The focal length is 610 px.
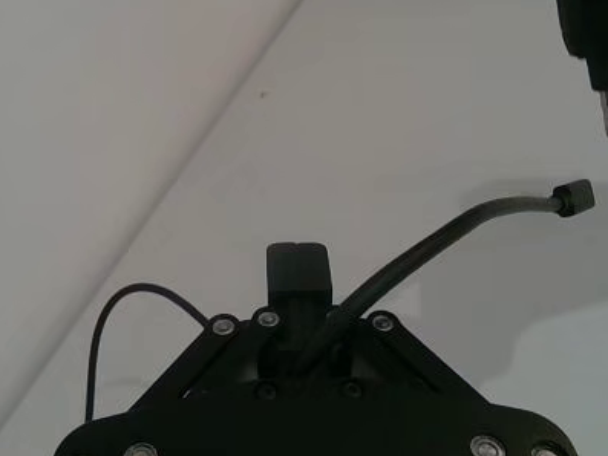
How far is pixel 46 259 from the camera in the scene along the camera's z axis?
442mm

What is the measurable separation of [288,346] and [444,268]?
253 millimetres

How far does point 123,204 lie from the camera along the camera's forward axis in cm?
51.1

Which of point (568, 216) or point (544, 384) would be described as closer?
point (544, 384)

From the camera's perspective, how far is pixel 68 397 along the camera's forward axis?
407 millimetres

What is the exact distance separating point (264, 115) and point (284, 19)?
0.618ft

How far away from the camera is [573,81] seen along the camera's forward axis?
1.587ft

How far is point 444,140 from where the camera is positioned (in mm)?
473

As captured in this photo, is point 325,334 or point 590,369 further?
point 590,369

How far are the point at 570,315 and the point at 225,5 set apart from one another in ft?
1.452

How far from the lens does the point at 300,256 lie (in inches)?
6.34

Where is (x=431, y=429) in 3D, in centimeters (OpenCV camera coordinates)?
(2.2, 3.5, 10.9)

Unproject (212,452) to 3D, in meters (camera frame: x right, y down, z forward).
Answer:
(-0.016, 0.038, 0.104)

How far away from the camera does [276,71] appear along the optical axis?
0.621 meters

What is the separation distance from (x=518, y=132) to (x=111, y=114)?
1.060 feet

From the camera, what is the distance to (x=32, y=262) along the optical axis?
0.431m

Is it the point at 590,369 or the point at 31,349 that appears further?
the point at 31,349
